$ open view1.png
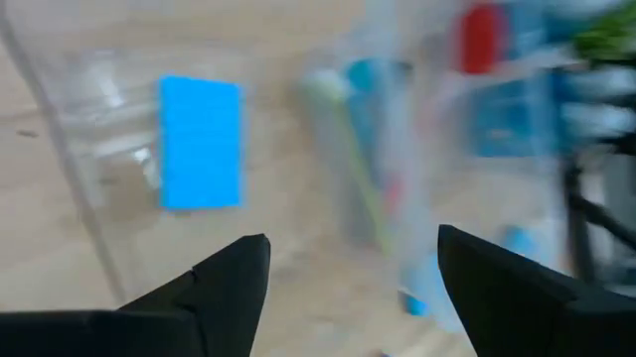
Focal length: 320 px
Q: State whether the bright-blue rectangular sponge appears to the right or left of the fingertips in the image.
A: left
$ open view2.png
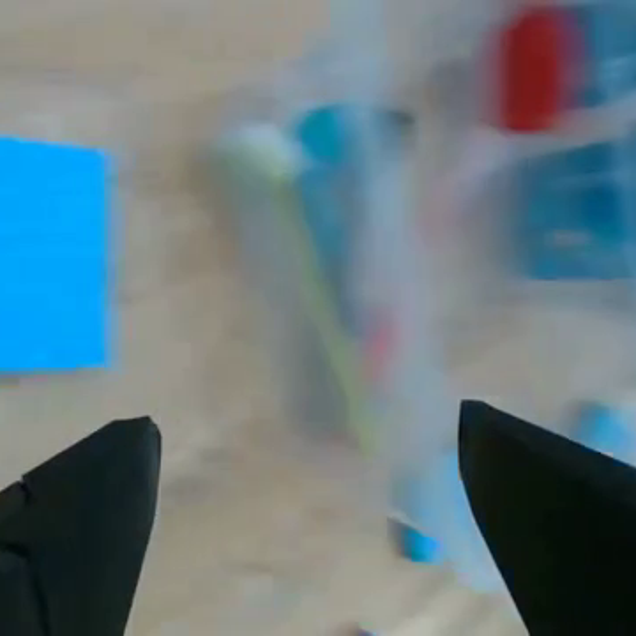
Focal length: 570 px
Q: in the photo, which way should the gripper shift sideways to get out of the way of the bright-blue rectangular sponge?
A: right
